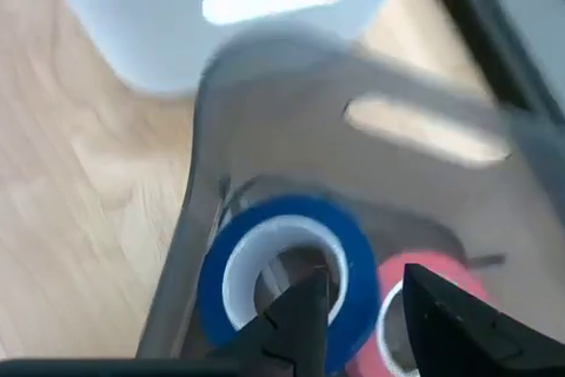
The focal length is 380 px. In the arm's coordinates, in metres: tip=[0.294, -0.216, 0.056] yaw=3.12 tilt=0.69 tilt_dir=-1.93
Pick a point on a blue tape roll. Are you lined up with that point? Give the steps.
Blue tape roll: at (293, 222)
Going straight down, the gripper lands at: (352, 283)
Gap right in the picture: about -0.017 m
Gap up in the picture: about 0.021 m
Picture right, in the arm's axes = (cos(yaw), sin(yaw)) = (cos(3.12), sin(3.12)) = (-1.000, 0.022)
Picture up, in the arm's axes = (-sin(yaw), cos(yaw)) = (-0.022, -1.000)
Move = gap right * picture right + gap up * picture up = -0.017 * (-1.000, 0.022) + 0.021 * (-0.022, -1.000) = (0.017, -0.021) m
Target = tip + move = (0.294, -0.216) + (0.017, -0.021) = (0.311, -0.237) m
Length of the move = sqrt(0.017^2 + (-0.021)^2) = 0.027 m
Lined up (within 0.02 m)? 0.027 >= 0.02, so no
